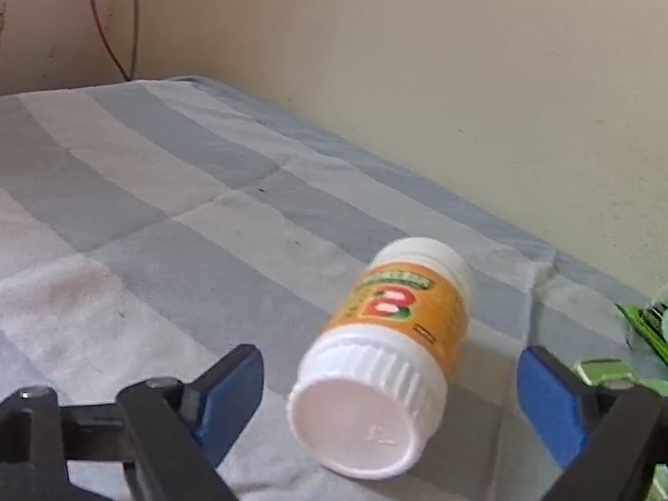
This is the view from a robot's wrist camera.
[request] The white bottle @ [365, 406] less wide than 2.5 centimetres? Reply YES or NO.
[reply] NO
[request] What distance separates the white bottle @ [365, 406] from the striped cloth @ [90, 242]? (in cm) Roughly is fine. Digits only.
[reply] 17
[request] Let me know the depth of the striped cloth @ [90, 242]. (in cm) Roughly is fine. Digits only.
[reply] 26
